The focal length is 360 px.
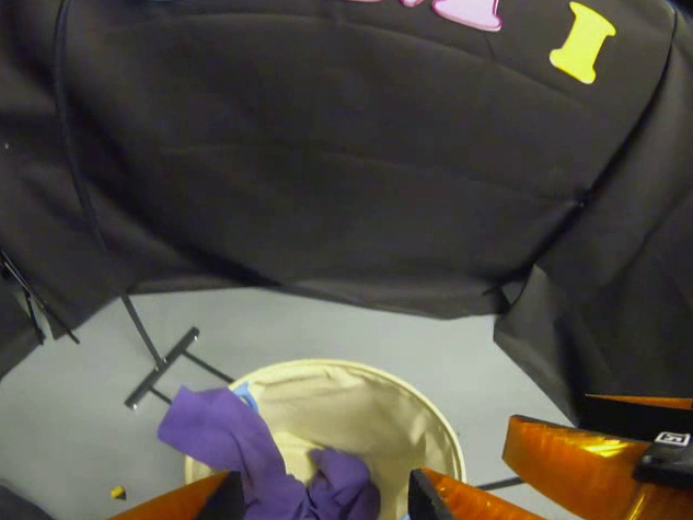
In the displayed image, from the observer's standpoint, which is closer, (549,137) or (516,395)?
(549,137)

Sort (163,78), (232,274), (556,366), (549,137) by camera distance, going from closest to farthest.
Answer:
(163,78) → (549,137) → (232,274) → (556,366)

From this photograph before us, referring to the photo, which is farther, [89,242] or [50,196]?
[89,242]

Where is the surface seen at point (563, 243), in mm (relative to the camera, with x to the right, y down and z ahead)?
(685, -89, 963)

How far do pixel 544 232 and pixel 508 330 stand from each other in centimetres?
51.5

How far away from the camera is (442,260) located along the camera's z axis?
928mm

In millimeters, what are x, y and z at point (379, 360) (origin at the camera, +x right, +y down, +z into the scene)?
(107, 360, 1063)

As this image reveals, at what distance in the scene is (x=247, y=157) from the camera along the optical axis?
0.67 m

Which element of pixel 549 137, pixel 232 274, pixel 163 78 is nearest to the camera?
pixel 163 78

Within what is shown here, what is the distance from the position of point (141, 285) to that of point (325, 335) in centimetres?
57.3

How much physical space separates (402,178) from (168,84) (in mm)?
534

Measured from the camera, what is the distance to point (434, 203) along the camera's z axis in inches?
31.18

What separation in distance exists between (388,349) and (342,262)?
413mm

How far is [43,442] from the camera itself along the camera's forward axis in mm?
530

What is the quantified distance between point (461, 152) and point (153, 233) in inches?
28.94

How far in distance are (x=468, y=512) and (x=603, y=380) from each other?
4.327ft

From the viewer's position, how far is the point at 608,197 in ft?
2.70

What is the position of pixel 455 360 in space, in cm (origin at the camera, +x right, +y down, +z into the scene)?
(39.7, 39.5, 115.7)

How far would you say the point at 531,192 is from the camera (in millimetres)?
795

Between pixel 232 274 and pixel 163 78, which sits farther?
pixel 232 274

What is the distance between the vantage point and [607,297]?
35.51 inches

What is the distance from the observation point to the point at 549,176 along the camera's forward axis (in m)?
0.77

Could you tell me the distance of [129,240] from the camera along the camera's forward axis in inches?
29.12
